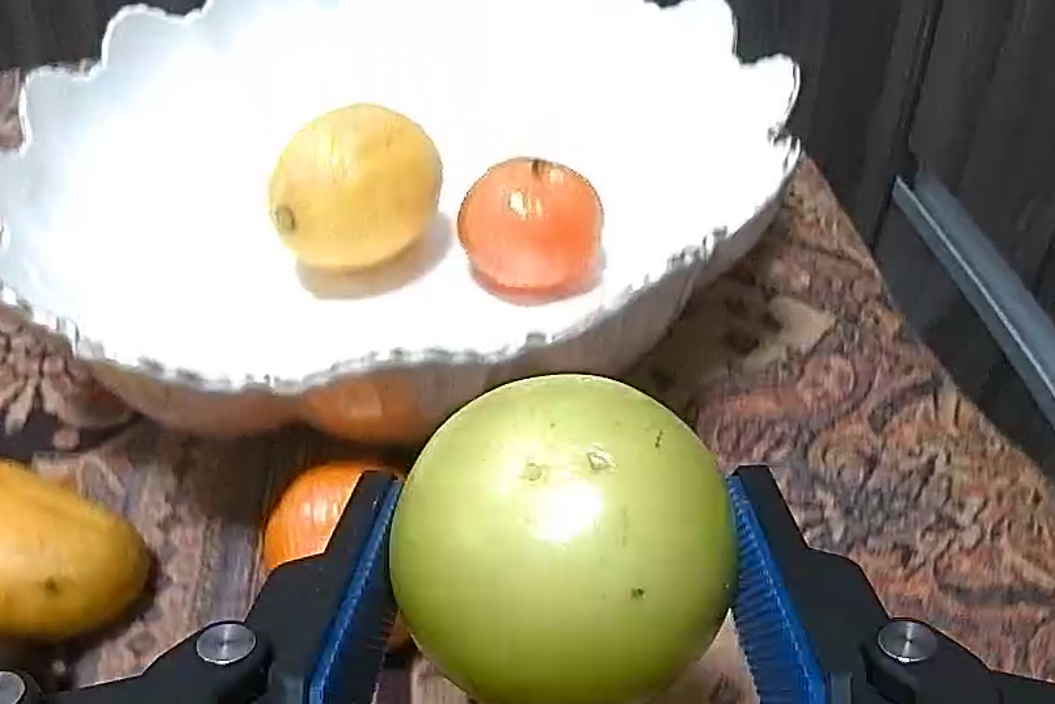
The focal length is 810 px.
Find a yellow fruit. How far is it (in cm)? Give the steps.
Pixel: (357, 180)
Endpoints: (276, 231), (432, 144)
Apparent size = √((432 - 276)² + (231 - 144)²) = 179 px
Actual size ≈ 5.6 cm
Distance from the camera = focal length × actual size / apparent size = 810 × 5.6 / 179 = 25.3 cm
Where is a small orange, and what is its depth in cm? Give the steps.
Pixel: (532, 215)
Endpoints: (458, 226), (602, 226)
Apparent size = 602 - 458 = 144 px
Actual size ≈ 4.6 cm
Distance from the camera = focal length × actual size / apparent size = 810 × 4.6 / 144 = 25.9 cm
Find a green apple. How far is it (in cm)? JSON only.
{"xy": [561, 534], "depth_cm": 8.9}
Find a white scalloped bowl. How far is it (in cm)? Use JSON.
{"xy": [131, 227], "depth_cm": 27.2}
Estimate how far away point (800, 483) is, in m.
0.211
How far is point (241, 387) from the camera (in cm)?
16.1
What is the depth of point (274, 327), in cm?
24.9
